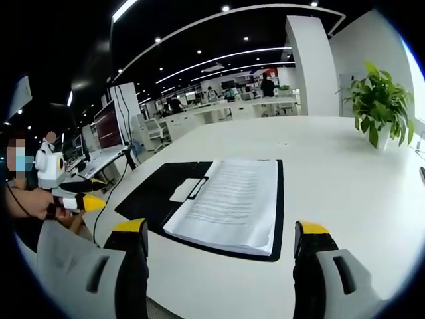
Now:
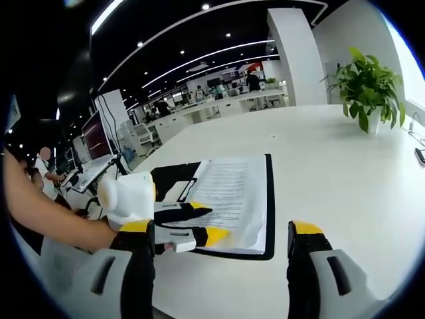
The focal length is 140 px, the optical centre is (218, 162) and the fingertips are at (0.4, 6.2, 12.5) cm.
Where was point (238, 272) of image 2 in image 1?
[243, 271]
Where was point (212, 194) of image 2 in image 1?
[222, 193]
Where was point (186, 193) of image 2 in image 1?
[197, 190]
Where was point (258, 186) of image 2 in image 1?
[268, 189]
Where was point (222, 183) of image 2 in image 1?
[233, 183]
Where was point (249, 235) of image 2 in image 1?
[257, 236]
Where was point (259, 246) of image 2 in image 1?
[266, 248]
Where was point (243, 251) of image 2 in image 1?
[250, 251]
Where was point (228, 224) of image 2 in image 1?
[237, 223]
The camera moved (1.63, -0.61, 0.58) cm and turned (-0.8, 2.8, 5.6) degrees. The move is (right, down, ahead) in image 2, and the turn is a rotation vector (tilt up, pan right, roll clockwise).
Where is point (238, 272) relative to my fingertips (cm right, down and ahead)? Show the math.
Match in image 1: (243, 271)
Lens distortion: too large to triangulate
Depth by eye ≈ 15.9 cm
Right of the camera ≈ 3.0 cm
Down from the camera ≈ 16.2 cm
From the fingertips = (right, down, depth) − fingertips = (3.0, 16.2, 15.9) − (0.4, 6.2, 12.5) = (2.6, 10.0, 3.4) cm
Is that point where the fingertips would close? no
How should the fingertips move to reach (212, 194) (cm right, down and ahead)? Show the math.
Match in image 1: (222, 193)
Lens distortion: small
Without the rotation = (222, 193) rotated by (0.8, -2.8, -5.6) degrees = (218, 191)
Disparity in x = 218 − 212 = 6 px, too small to triangulate
Depth by eye ≈ 32.1 cm
Right of the camera = (x − centre x) × depth / focal length = (212 − 218) × 32.1 / 140 = -1.4 cm
Down from the camera = (y − centre y) × depth / focal length = (194 − 162) × 32.1 / 140 = 7.3 cm
From the fingertips = (right, down, depth) − fingertips = (-1.4, 7.3, 32.1) − (0.4, 6.2, 12.5) = (-1.8, 1.1, 19.6) cm
Is that point where the fingertips would close? no
